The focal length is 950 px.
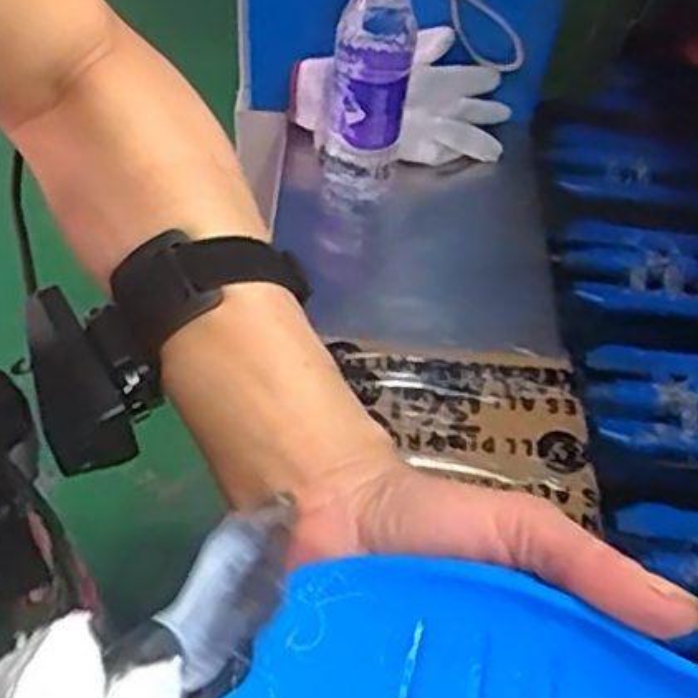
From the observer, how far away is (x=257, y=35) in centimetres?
83.1

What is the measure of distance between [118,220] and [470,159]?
0.561m

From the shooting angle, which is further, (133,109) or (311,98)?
(311,98)

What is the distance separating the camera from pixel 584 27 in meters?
0.890

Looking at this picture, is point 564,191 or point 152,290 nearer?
point 152,290

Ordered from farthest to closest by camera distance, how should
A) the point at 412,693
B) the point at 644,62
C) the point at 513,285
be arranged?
the point at 644,62 → the point at 513,285 → the point at 412,693

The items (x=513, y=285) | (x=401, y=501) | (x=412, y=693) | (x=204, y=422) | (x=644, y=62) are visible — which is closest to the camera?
(x=412, y=693)

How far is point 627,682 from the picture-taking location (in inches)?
9.77

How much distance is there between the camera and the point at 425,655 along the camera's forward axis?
0.885 ft

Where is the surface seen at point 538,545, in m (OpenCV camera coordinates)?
(0.050, 0.050, 0.268)

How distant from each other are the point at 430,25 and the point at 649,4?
8.05 inches

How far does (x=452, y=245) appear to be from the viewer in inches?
32.64

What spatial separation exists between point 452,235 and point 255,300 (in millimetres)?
518

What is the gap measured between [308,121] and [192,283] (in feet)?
1.801

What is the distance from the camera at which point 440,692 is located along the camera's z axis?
26.6cm

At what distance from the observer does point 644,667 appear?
0.243 meters

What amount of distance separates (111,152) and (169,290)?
6.2cm

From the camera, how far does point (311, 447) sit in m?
0.315

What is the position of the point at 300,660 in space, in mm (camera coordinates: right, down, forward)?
(-14, 84, 276)

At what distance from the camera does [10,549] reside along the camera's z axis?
1.363 ft

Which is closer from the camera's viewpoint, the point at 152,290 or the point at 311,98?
the point at 152,290

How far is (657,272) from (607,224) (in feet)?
0.212

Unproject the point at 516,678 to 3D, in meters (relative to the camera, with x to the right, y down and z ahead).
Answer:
(0.042, 0.082, 0.260)
